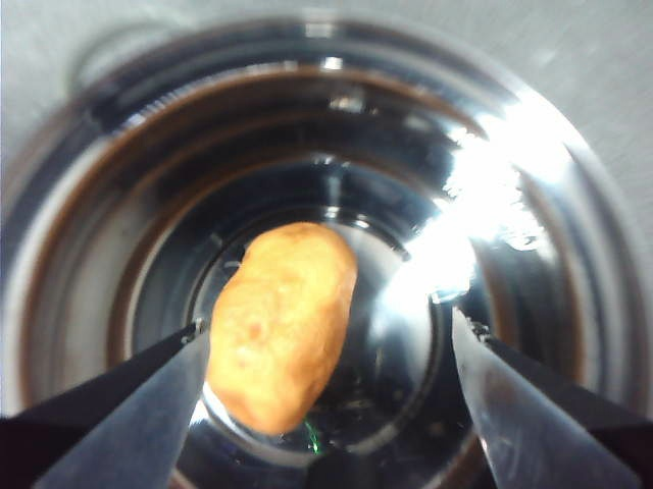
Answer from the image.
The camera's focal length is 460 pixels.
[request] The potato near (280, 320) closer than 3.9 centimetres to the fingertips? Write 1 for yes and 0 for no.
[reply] 0
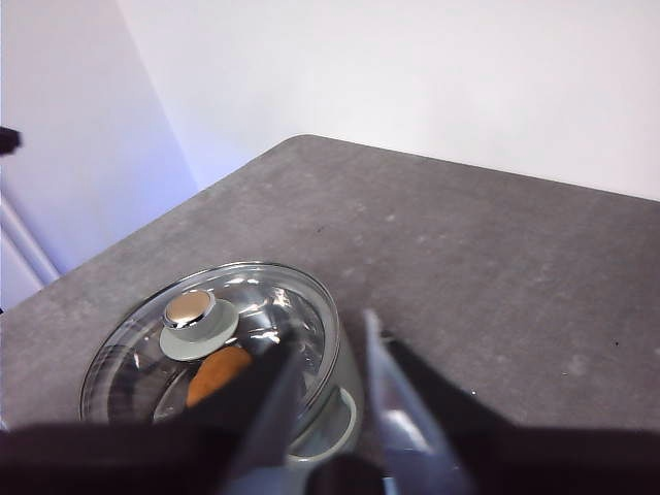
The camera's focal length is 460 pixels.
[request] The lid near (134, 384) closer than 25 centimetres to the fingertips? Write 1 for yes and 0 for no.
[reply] 0
